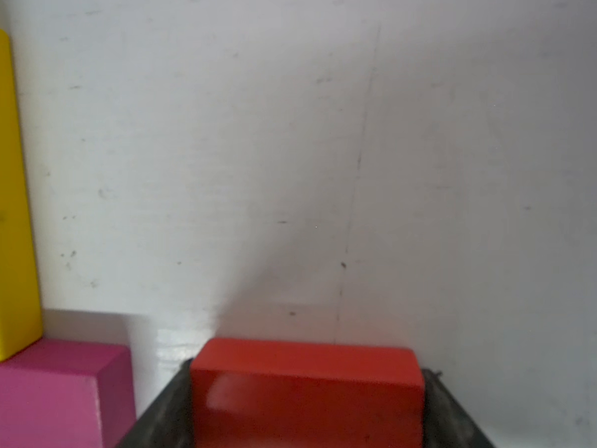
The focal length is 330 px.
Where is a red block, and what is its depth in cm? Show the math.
Pixel: (301, 410)
Edges: (193, 406), (421, 419)
Apparent size = √((421 - 193)² + (419 - 406)²) = 228 px
True size ≈ 5.8 cm
Depth = focal length · true size / apparent size = 330 · 5.8 / 228 = 8.4 cm
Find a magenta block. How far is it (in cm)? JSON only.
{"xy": [43, 404], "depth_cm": 9.8}
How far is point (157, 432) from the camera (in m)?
0.074
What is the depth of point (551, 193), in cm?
8.5
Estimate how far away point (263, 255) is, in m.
0.097
